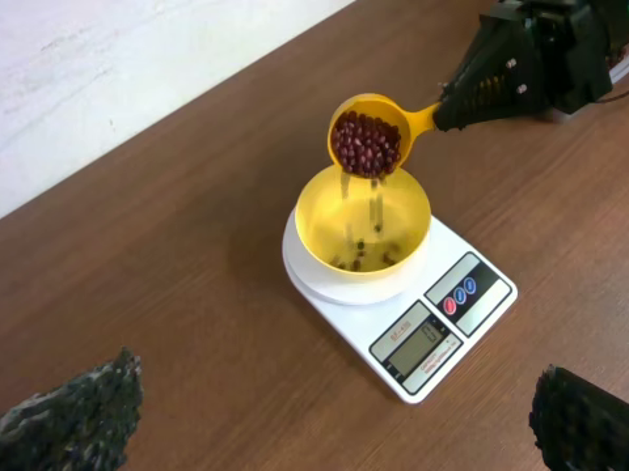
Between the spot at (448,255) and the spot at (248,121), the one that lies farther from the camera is the spot at (248,121).
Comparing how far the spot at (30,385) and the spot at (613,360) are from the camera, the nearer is the spot at (613,360).
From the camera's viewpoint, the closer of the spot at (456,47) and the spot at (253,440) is the spot at (253,440).
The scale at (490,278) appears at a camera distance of 16 inches.
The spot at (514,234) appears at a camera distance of 17 inches.
